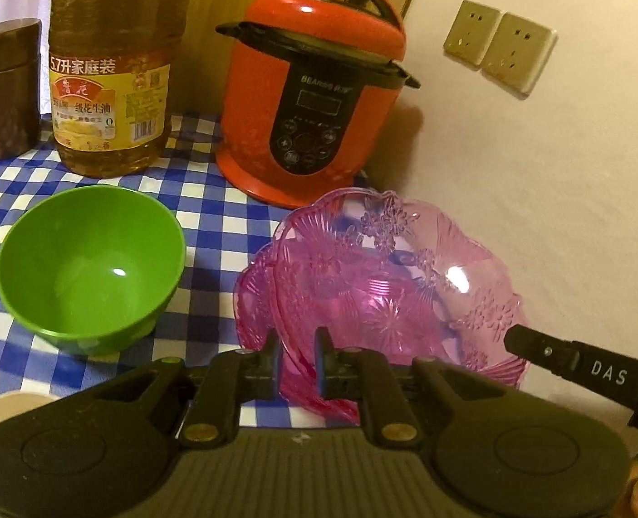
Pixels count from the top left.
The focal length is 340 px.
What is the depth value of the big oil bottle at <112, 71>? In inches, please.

10.3 in

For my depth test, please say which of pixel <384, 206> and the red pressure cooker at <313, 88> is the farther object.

The red pressure cooker at <313, 88>

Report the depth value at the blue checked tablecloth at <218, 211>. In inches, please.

15.0 in

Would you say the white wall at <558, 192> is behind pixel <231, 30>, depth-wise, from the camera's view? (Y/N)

N

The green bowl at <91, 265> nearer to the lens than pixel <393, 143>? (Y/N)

Y

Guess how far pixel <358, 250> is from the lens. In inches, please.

9.5 in

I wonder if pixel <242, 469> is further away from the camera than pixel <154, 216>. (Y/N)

N

